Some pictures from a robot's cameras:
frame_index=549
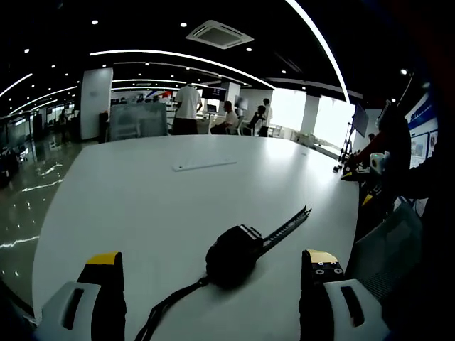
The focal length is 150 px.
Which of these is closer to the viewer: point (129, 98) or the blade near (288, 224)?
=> The blade near (288, 224).
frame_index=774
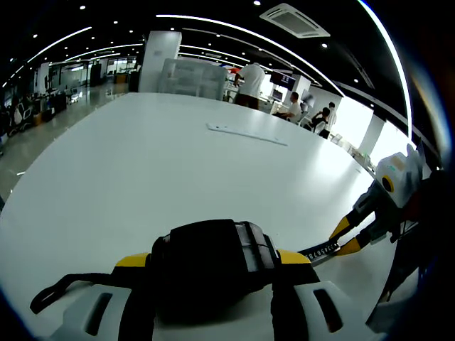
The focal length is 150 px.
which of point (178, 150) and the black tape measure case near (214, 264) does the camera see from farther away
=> Point (178, 150).
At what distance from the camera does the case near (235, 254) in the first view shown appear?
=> 17.8 cm.
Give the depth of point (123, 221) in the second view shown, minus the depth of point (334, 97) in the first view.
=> -350.7 cm.
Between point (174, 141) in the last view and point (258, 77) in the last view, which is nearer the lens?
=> Point (174, 141) in the last view.
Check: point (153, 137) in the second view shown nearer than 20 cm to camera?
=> No.
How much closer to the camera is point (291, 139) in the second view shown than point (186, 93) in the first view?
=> 188.4 cm.
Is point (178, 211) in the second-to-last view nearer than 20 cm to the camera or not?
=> No.
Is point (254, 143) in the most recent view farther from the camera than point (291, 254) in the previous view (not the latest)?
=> Yes.
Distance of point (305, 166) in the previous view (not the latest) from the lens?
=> 83.8 cm.
